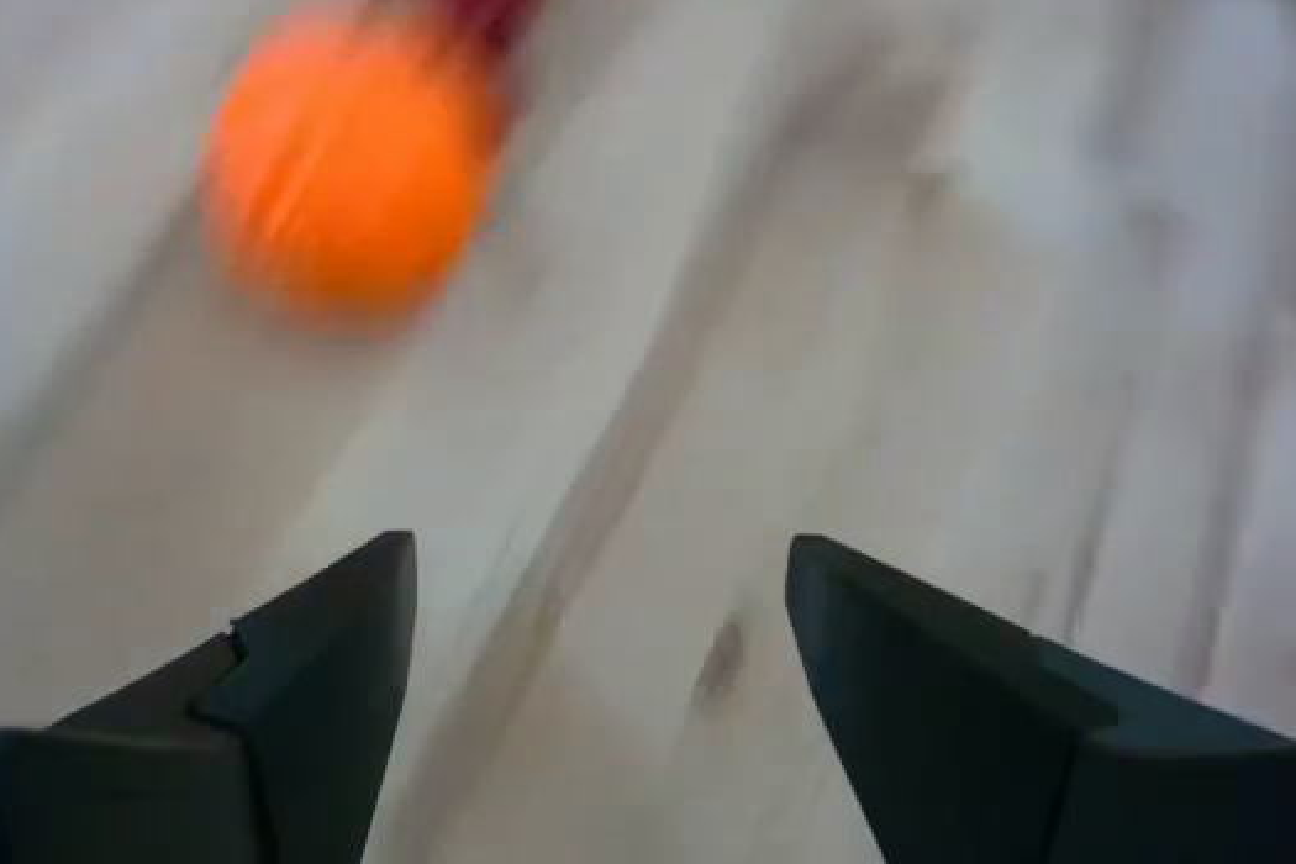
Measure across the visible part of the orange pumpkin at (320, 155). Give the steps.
True size ≈ 4.9 cm
Endpoints: (213, 138), (488, 183)
Size in pixels = sqrt((488 - 213)^2 + (183 - 138)^2) = 279 px
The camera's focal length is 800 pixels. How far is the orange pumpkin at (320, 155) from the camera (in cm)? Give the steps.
Distance from the camera = focal length * true size / size in pixels = 800 * 4.9 / 279 = 14.1 cm
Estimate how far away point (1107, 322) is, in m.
0.228
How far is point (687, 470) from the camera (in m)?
0.177
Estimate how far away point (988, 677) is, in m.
0.067
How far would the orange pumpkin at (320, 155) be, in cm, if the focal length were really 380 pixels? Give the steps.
Distance from the camera = focal length * true size / size in pixels = 380 * 4.9 / 279 = 6.7 cm
